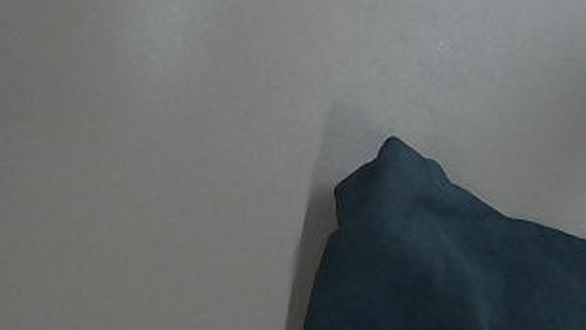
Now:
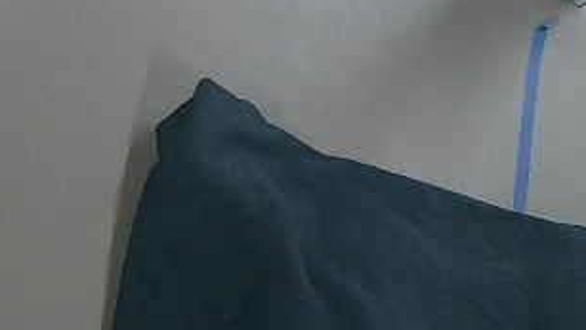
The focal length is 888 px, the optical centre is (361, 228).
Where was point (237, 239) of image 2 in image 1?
[422, 314]
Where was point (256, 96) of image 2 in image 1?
[437, 152]
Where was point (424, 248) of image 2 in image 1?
out of view
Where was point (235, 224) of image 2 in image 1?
[421, 297]
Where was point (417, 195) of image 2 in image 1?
out of view
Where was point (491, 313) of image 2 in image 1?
out of view
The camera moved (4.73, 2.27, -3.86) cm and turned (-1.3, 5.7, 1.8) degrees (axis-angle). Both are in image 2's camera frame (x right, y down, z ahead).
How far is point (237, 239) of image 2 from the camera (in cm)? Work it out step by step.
In image 1: (422, 314)
Lens distortion: small
Without the rotation = (422, 314) rotated by (1.3, -5.7, -1.8) degrees = (336, 293)
Parallax in x = 336 − 237 = 99 px
Pixels from centre = 336 − 361 = -25 px
Depth = (focal length × move right − pixels from centre × move ahead) / parallax = (888 × 4.73 − (-25) × (-3.86)) / 99 = (4200.24 − 96.5) / 99 = 4103.74 / 99 = 41.5 cm
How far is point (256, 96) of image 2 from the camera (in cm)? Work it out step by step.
In image 1: (437, 152)
Lens distortion: small
Without the rotation = (437, 152) rotated by (1.3, -5.7, -1.8) degrees = (346, 131)
Parallax in x = 346 − 256 = 90 px
Pixels from centre = 346 − 361 = -15 px
Depth = (focal length × move right − pixels from centre × move ahead) / parallax = (888 × 4.73 − (-15) × (-3.86)) / 90 = (4200.24 − 57.9) / 90 = 4142.34 / 90 = 46.0 cm
